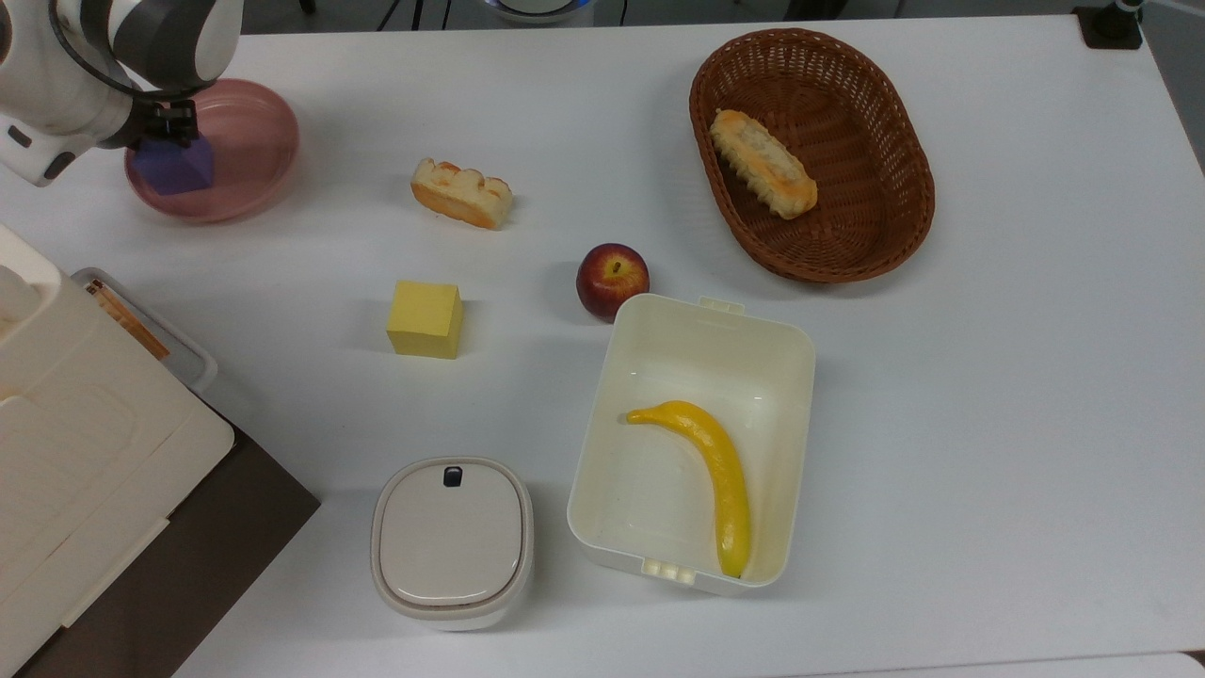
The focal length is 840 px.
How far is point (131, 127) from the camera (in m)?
0.79
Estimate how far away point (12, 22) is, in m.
0.59
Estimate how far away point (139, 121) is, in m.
0.79
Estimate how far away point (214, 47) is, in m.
0.66
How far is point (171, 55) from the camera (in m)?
0.64
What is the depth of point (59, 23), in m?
0.65
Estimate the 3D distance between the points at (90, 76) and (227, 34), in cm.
12.9
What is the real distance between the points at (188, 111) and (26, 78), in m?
0.23
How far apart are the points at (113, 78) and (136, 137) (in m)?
0.09
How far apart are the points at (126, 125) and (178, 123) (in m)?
0.08
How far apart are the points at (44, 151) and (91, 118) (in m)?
0.06
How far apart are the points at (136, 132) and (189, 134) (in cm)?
8.1
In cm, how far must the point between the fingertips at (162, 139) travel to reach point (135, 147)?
3.0
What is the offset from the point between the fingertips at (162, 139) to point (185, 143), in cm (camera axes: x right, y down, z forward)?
3.2, 0.7, -1.1
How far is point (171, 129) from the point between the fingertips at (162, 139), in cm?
5.4
